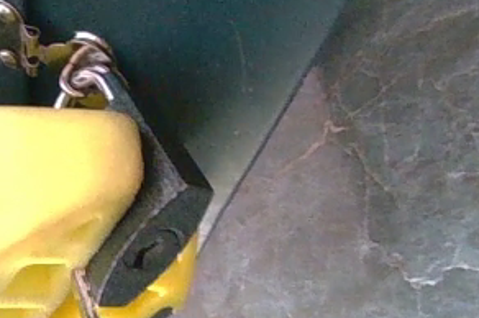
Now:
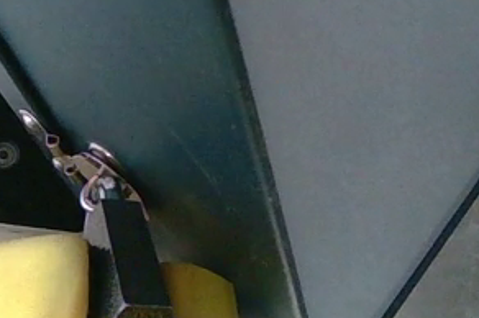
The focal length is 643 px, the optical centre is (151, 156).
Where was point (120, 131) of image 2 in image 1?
moved
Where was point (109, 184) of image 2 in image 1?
moved
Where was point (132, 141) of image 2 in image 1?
moved
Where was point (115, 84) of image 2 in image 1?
moved
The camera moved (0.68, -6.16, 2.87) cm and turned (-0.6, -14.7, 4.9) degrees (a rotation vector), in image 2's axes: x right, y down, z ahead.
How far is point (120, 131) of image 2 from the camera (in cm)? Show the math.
In image 1: it moved, so can't triangulate
Estimated depth ≈ 10.6 cm
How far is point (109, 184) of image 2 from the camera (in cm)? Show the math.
In image 1: it moved, so can't triangulate
Estimated depth ≈ 12.1 cm
